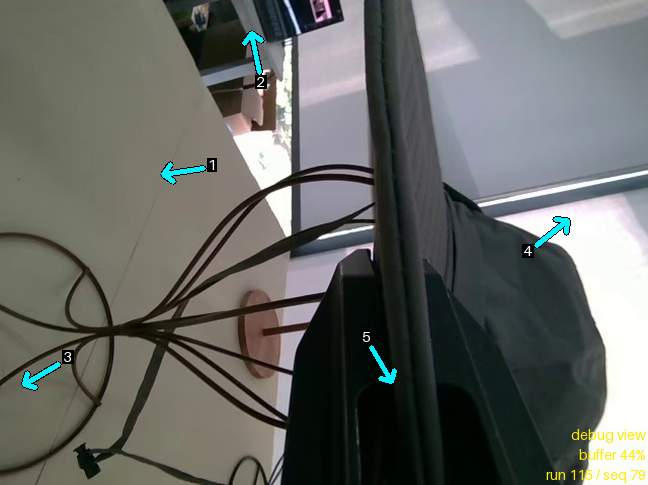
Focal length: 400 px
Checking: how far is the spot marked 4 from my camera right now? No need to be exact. 0.91 meters
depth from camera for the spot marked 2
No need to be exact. 1.09 meters
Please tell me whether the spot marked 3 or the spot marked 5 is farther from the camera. The spot marked 3
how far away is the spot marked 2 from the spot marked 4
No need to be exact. 0.94 meters
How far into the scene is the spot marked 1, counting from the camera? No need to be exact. 0.47 meters
